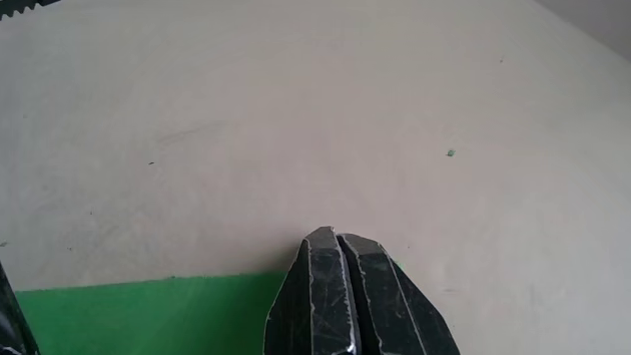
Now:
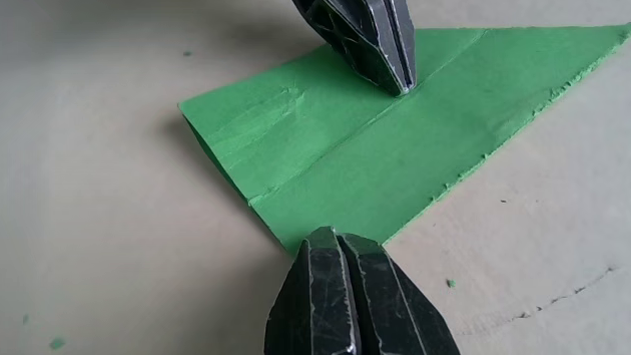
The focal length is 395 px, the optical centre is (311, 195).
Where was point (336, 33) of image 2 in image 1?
out of view
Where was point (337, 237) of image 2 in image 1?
on the gripper
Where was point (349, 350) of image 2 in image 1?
on the gripper
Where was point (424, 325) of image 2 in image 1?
on the gripper
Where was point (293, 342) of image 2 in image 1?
on the gripper
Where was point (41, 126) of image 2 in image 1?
out of view
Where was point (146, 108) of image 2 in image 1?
out of view
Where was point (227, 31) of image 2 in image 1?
out of view
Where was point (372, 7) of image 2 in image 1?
out of view
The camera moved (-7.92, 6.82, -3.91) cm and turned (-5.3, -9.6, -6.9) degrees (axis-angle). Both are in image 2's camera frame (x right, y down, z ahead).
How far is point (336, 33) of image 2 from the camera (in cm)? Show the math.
Same point in image 1: out of view, so can't triangulate
Estimated depth ≈ 13.3 cm
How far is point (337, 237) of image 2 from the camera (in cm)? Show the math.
Same point in image 1: it moves with the camera, so can't triangulate
Estimated depth ≈ 9.5 cm
